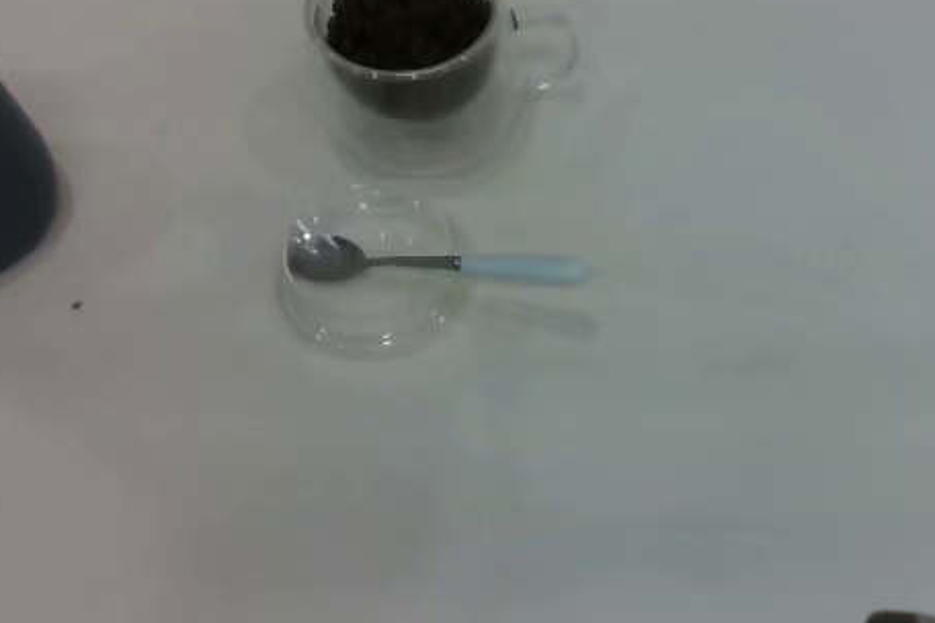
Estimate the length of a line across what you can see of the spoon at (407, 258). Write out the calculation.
Actual size ≈ 13.2 cm
Edges: (287, 257), (581, 260)
Size in pixels = √((581 − 287)² + (260 − 257)²) = 294 px
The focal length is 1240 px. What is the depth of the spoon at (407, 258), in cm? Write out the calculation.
Distance from the camera = focal length × actual size / size in pixels = 1240 × 13.2 / 294 = 55.7 cm
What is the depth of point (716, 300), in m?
0.563
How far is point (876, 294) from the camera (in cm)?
56.5
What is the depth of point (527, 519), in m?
0.504
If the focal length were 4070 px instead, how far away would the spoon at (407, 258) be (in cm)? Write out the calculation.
Distance from the camera = focal length × actual size / size in pixels = 4070 × 13.2 / 294 = 182.7 cm
